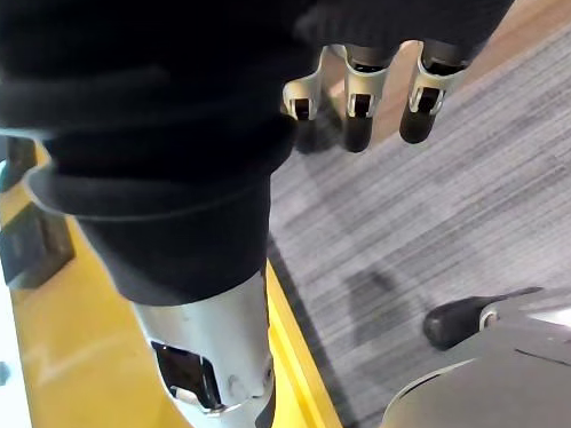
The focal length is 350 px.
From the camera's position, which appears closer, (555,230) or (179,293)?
(179,293)

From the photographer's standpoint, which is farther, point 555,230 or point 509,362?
point 555,230

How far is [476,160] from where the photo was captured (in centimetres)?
57.1

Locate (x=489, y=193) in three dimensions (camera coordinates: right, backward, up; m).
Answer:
(0.332, -0.551, 0.033)

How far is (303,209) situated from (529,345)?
55.4cm

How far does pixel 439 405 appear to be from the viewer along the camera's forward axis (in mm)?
116

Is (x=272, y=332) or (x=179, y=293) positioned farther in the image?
(x=272, y=332)

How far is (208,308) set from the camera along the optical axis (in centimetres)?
7.0

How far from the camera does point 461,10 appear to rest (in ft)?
0.212

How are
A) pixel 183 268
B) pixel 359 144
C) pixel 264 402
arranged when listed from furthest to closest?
pixel 359 144 > pixel 264 402 > pixel 183 268

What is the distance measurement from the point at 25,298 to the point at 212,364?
0.717 meters

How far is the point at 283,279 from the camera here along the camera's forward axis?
0.675m

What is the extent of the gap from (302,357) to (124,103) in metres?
0.441

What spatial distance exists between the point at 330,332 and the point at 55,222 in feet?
1.664

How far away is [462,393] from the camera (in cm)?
11.7

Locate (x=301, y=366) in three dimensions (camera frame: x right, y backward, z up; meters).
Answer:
(0.020, -0.419, -0.185)

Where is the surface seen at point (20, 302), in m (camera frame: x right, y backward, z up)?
(-0.462, -0.637, -0.155)

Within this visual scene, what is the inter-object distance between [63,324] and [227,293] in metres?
0.638

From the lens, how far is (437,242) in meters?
0.569

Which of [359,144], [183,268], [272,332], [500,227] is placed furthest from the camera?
[500,227]

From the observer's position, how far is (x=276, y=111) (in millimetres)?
61

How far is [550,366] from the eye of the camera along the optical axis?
11.9 cm

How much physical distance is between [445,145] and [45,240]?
683 mm
